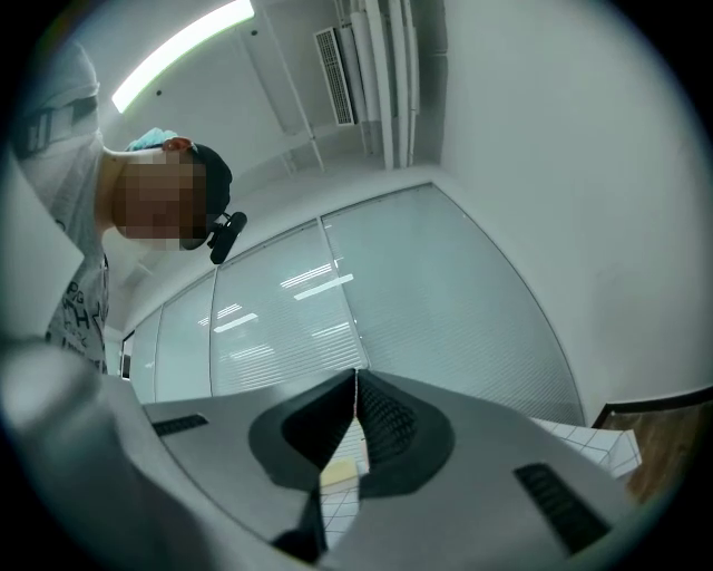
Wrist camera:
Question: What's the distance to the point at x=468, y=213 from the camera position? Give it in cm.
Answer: 109.8

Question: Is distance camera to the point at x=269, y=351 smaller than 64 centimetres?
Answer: nope

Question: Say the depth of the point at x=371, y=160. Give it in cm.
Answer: 165.7

